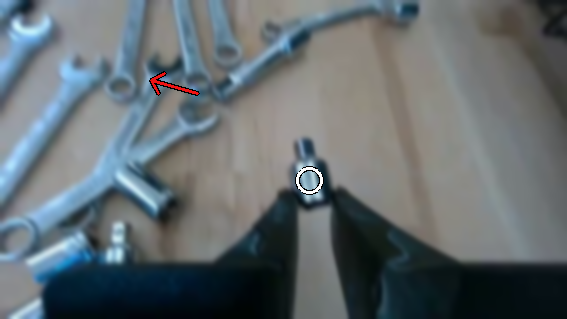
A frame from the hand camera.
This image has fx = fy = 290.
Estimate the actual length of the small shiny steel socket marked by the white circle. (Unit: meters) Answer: The maximum extent of the small shiny steel socket marked by the white circle is roughly 0.026m.
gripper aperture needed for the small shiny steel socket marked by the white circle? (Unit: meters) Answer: Measured across, the small shiny steel socket marked by the white circle comes to 0.014m.
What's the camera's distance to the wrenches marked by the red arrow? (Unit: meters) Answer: From the look of it, the wrenches marked by the red arrow is 0.161m from the camera.
